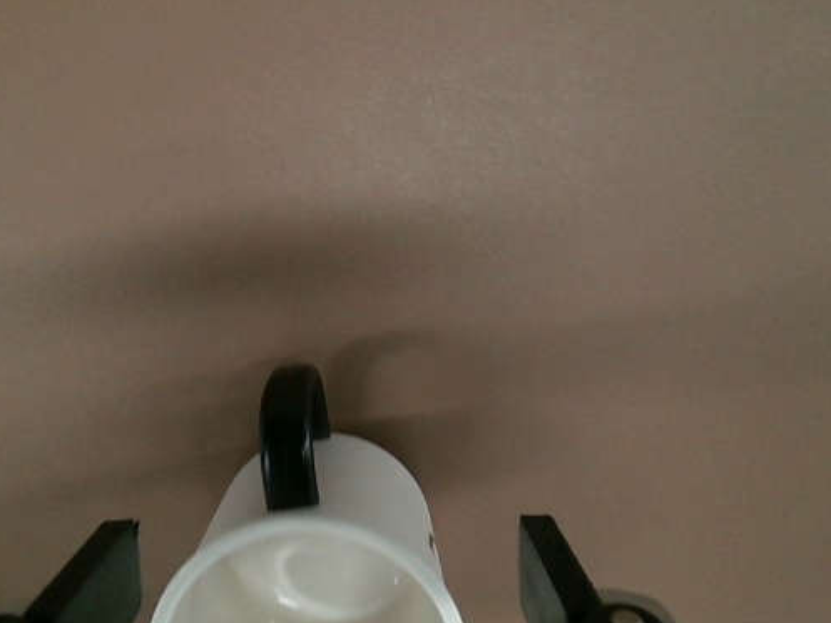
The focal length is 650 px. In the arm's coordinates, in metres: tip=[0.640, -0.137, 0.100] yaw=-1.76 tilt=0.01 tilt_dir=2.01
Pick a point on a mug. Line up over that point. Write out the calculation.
Mug: pixel (310, 590)
Where the gripper would land: (345, 408)
Gap right in the image ≈ -0.016 m
Gap up in the image ≈ -0.079 m
Image right, in the arm's axes = (cos(yaw), sin(yaw)) = (cos(-1.76), sin(-1.76)) = (-0.188, -0.982)
Image up, in the arm's axes = (-sin(yaw), cos(yaw)) = (0.982, -0.188)
Move = gap right × image right + gap up × image up = -0.016 × (-0.188, -0.982) + (-0.079) × (0.982, -0.188) = (-0.075, 0.031) m
Target = tip + move = (0.640, -0.137) + (-0.075, 0.031) = (0.565, -0.106) m
Distance to move = √((-0.075)² + 0.031²) = 0.081 m
Already lined up (within 0.02 m)? 0.081 ≥ 0.02, so no
